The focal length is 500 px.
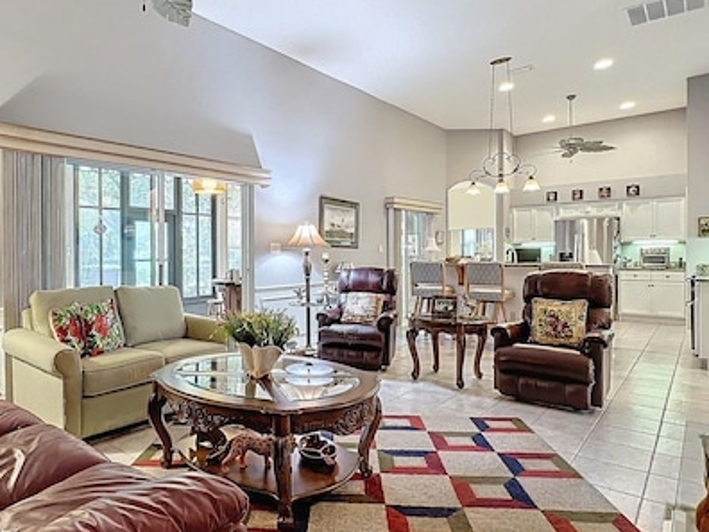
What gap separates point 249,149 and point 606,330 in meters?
3.75

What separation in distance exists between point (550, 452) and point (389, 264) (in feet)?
15.9

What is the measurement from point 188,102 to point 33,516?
409 cm

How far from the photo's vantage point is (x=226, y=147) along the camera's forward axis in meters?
5.07

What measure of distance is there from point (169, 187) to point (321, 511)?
346 centimetres

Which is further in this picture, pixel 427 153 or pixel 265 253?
pixel 427 153

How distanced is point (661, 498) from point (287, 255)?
416 centimetres

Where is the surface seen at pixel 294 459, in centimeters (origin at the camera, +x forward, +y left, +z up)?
(275, 35, -106)

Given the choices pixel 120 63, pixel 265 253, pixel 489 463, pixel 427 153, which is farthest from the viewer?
pixel 427 153

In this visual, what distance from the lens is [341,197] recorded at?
6742 millimetres

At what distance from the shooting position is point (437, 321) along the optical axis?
4.79 m

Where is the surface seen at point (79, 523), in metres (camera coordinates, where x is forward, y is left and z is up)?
(1.07, 0.62, -0.58)

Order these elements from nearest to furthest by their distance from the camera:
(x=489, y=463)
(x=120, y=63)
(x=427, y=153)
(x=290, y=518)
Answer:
(x=290, y=518), (x=489, y=463), (x=120, y=63), (x=427, y=153)

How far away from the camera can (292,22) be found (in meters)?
4.87

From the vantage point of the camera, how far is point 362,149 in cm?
719

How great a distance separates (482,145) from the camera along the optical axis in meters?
9.36

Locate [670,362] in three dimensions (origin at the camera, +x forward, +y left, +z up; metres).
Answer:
(5.94, -3.38, -1.04)

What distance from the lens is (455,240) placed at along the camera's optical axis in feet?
32.2

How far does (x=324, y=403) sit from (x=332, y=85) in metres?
5.21

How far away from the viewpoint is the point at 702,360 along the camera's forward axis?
566 centimetres

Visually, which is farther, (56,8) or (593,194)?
(593,194)

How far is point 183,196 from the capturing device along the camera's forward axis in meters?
4.95

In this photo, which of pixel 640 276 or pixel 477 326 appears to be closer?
pixel 477 326
